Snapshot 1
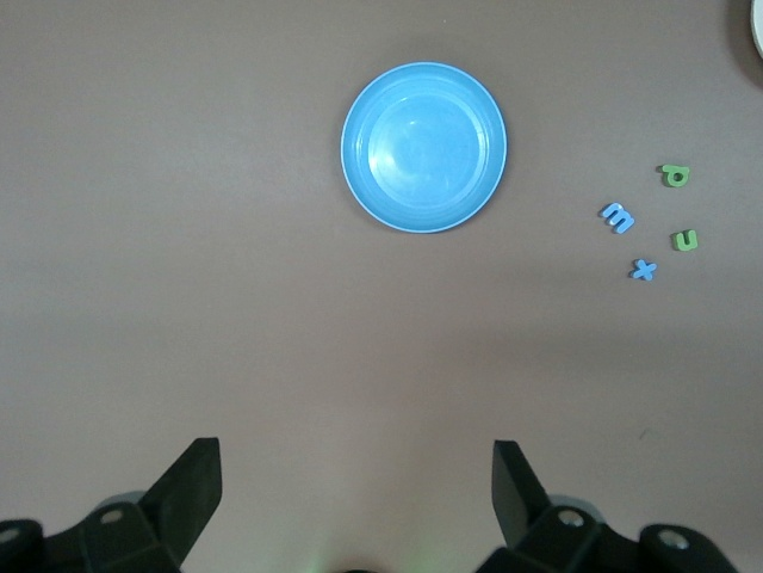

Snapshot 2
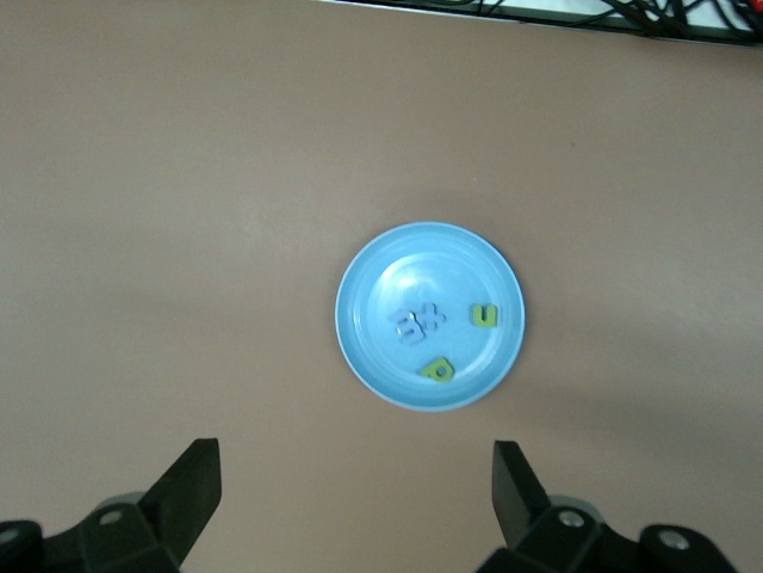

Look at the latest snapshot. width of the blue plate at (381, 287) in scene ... 8 inches
